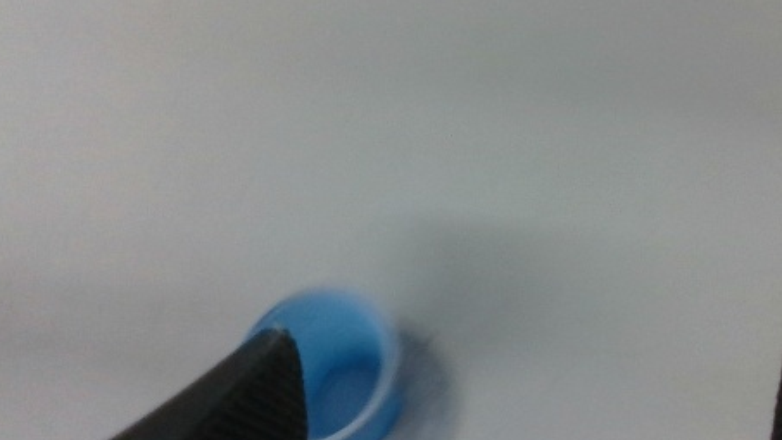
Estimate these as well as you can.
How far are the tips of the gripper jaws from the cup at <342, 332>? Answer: ~28.3 cm.
